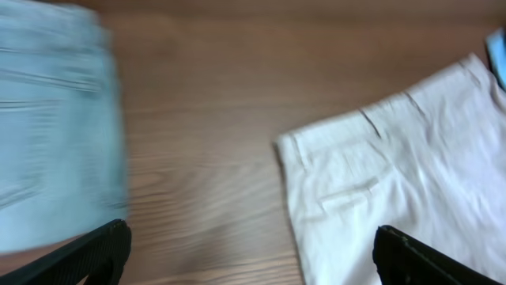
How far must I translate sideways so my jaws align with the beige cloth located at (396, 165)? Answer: 0.225 m to the right
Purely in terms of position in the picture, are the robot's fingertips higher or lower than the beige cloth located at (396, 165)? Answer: lower
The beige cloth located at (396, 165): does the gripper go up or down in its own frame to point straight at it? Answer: down
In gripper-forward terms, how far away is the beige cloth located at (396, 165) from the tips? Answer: 0.277 m
